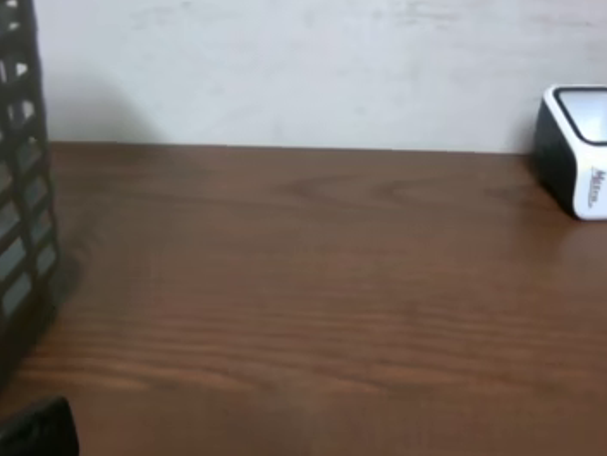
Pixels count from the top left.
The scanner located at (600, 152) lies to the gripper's right.
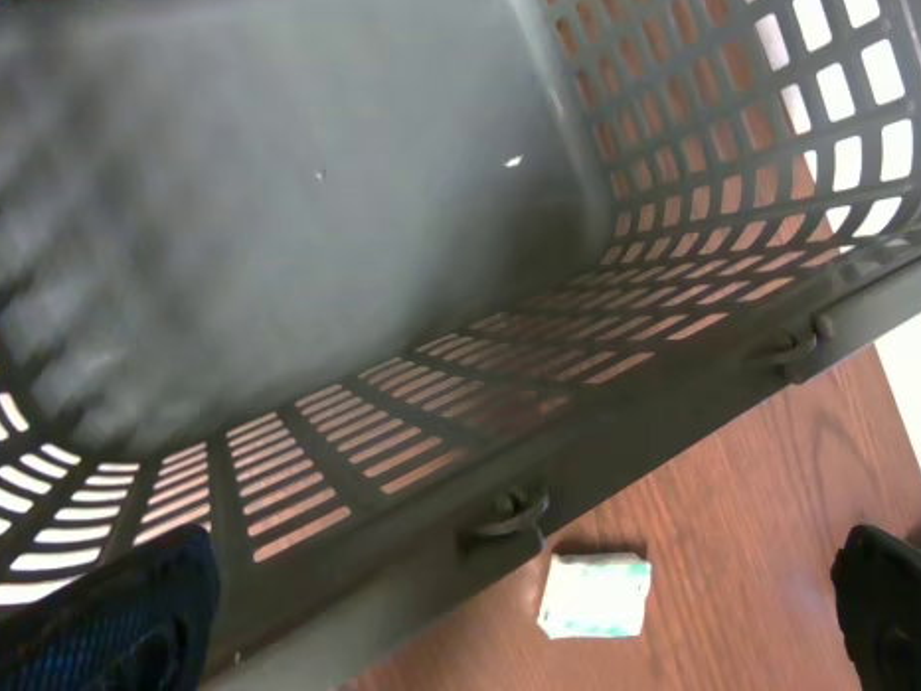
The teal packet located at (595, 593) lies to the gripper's right.
